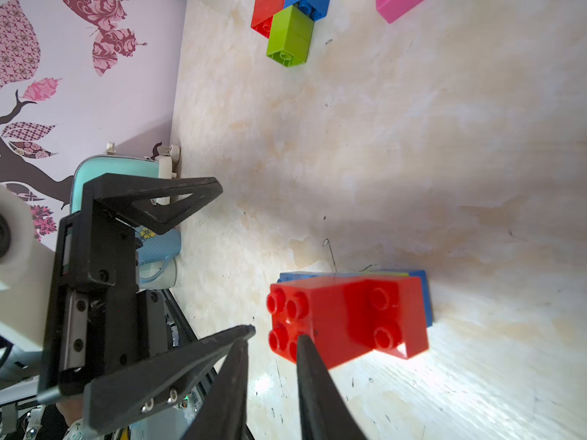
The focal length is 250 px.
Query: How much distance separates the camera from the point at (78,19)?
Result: 19.7 inches.
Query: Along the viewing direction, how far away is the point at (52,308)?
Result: 5.1 inches.
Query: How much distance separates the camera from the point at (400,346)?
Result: 4.6 inches.
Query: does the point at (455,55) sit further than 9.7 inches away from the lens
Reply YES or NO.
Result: NO.
